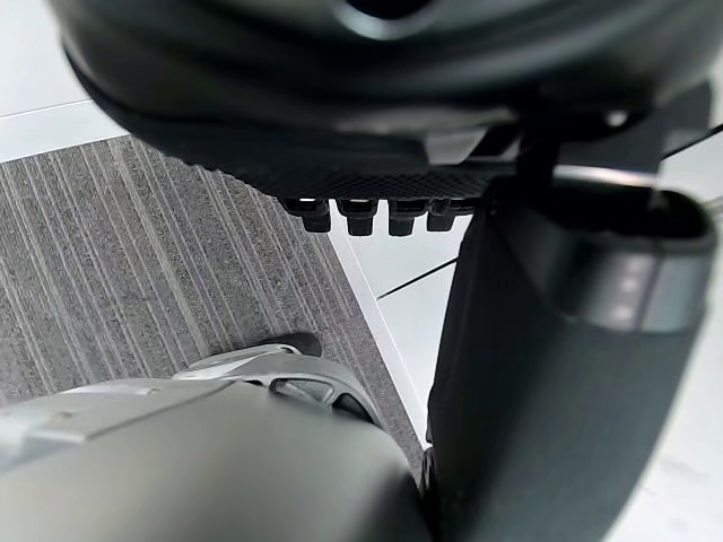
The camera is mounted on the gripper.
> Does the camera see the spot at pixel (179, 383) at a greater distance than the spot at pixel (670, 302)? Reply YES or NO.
YES
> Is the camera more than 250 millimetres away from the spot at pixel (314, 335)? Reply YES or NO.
YES
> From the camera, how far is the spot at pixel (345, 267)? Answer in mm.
636 millimetres
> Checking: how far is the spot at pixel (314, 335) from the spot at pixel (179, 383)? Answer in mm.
502 millimetres
